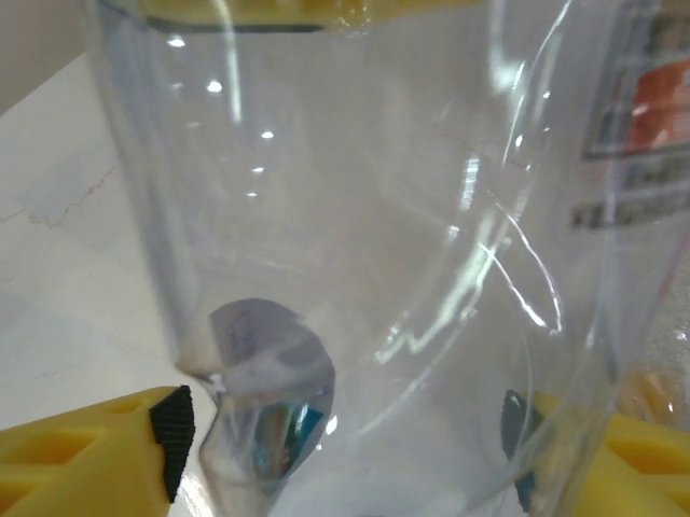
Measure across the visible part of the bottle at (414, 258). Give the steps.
Real span ≈ 33.2 cm
Edges: (148, 258), (677, 258)
Span in the image = 677 − 148 = 529 px
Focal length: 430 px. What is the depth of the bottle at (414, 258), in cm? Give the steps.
Distance = focal length × real span ÷ span in the image = 430 × 33.2 ÷ 529 = 27.0 cm
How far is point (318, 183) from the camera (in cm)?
30.3
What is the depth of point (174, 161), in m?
0.35
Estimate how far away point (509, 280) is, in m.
0.24
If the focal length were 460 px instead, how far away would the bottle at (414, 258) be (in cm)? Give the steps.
Distance = focal length × real span ÷ span in the image = 460 × 33.2 ÷ 529 = 28.9 cm
